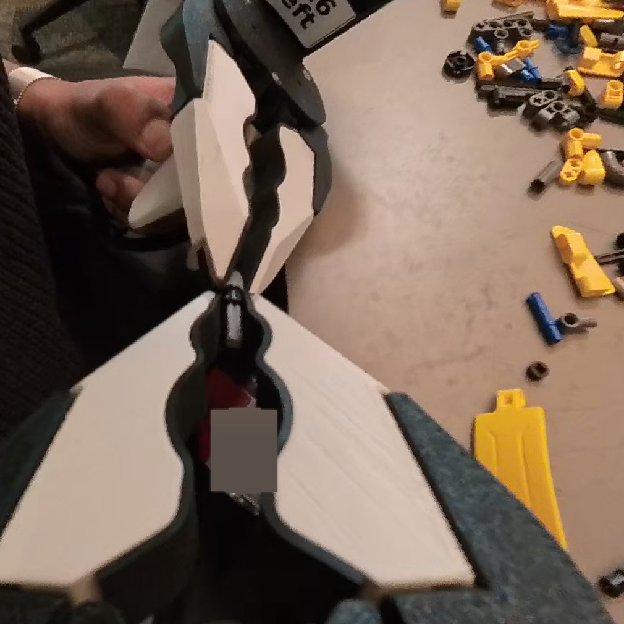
In this photo, of the counter at (413, 269) and the surface at (456, 476), the one closer to the camera is the surface at (456, 476).
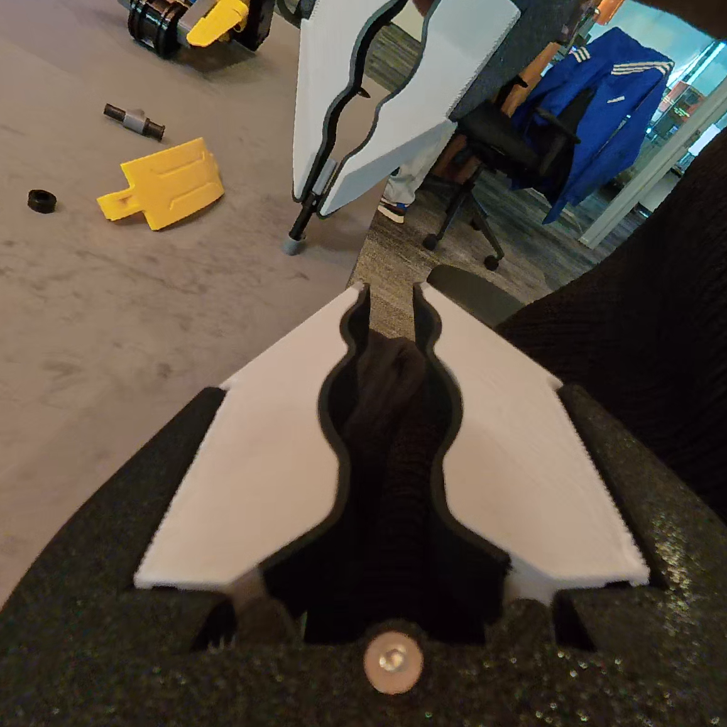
In this photo, of the yellow curved panel at (161, 184) and the grey-black connector at (133, 120), the one closer to the camera is the yellow curved panel.
